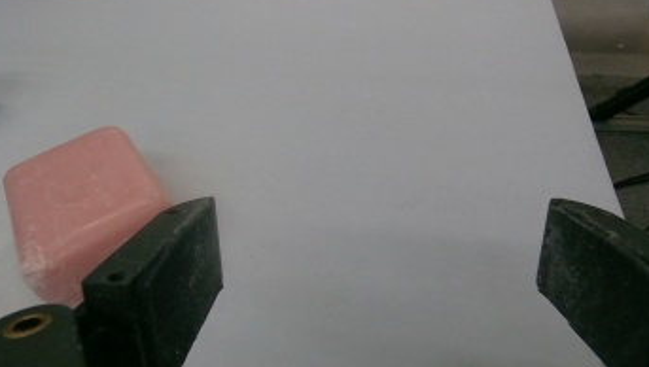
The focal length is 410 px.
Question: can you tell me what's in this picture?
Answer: a pink rounded block sits on a white surface on the left, with two dark gripper fingers reaching in from the bottom corners.

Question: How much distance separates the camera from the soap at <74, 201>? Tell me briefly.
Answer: Looks like 156 millimetres.

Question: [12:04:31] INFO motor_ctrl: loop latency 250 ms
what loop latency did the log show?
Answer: the log showed a loop latency of 250 ms.

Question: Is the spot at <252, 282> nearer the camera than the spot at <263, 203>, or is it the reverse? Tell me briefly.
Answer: Closer: the spot at <252, 282>

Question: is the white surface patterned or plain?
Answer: plain, no pattern

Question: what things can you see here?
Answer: a pink block, a white surface, dark gripper fingers, black cables

